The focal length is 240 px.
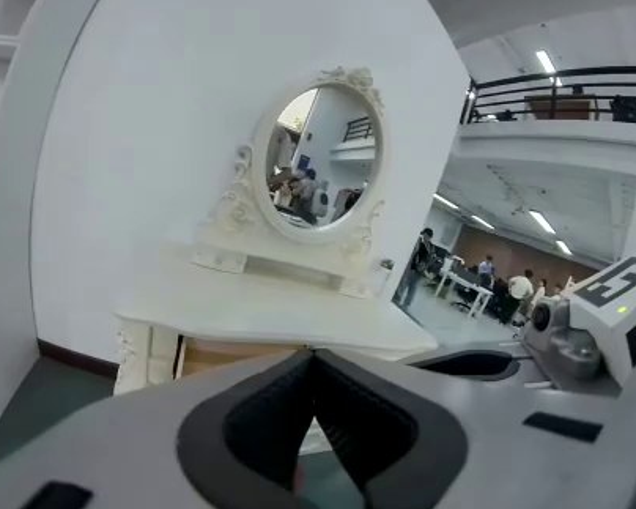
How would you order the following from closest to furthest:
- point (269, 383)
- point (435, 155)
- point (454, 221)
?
point (269, 383) → point (435, 155) → point (454, 221)

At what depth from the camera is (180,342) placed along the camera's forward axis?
50.5cm

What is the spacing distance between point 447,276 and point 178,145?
6.887 meters

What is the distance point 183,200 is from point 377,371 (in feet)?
2.772

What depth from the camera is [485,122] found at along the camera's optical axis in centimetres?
256.3

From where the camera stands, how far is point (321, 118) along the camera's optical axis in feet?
2.723

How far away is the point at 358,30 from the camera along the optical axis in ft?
2.335

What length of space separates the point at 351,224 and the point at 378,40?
80.2cm

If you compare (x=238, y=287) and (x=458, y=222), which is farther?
(x=458, y=222)

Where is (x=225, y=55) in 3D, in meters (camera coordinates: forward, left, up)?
(0.618, 0.313, 0.672)

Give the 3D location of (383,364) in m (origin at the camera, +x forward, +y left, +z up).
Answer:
(0.092, -0.027, -0.046)

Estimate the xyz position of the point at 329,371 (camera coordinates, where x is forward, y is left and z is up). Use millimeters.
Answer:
(94, -5, -48)

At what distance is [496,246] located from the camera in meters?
5.567

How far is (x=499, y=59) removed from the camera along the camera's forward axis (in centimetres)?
261.7

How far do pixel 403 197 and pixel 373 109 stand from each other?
418 mm

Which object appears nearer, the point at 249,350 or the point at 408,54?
the point at 249,350

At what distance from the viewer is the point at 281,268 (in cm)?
91.7

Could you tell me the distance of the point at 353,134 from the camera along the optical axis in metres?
0.900

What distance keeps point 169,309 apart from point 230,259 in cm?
29.0

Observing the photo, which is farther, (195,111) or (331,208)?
(331,208)

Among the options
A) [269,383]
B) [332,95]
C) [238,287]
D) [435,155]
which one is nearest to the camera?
[269,383]

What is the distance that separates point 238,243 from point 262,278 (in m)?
0.147

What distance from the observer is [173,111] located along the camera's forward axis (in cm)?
63.1
